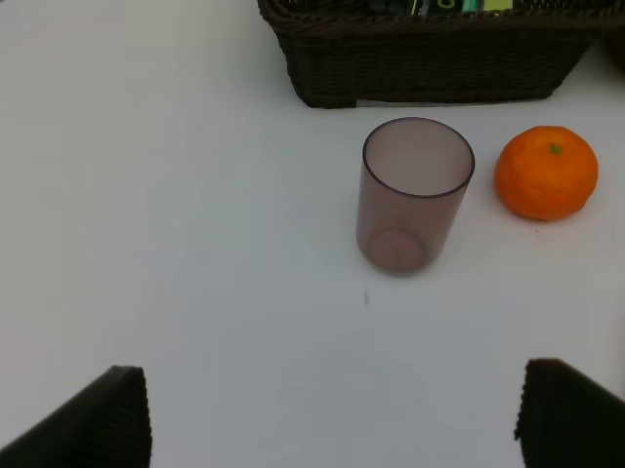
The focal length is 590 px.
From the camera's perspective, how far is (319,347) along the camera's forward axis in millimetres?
399

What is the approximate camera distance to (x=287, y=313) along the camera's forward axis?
0.414m

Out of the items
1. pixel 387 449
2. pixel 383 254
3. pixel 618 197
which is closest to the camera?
pixel 387 449

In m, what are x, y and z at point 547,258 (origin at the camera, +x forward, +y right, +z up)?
(0.438, 0.173, -0.020)

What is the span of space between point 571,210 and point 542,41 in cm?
13.5

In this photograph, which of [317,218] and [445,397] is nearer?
[445,397]

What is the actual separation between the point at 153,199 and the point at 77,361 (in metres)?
0.138

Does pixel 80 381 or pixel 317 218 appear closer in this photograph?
pixel 80 381

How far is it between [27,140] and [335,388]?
335 millimetres

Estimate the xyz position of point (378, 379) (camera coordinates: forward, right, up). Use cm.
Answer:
(38.6, 4.4, -9.6)

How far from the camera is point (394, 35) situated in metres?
0.457

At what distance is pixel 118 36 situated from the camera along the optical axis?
0.586m

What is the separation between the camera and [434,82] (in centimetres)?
50.4

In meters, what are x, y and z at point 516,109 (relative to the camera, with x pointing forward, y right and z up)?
(0.526, 0.181, 0.108)

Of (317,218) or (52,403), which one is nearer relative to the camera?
(52,403)

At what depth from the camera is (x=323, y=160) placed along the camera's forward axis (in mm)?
494

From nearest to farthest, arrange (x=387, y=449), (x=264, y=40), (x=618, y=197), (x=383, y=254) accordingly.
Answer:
(x=387, y=449)
(x=383, y=254)
(x=618, y=197)
(x=264, y=40)

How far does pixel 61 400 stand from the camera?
37.9cm

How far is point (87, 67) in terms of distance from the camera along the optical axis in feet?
1.837

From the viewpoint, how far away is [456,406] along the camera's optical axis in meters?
0.376

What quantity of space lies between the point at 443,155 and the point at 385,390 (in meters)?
0.156

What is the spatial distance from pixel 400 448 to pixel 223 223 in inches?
8.18

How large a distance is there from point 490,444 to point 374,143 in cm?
19.7
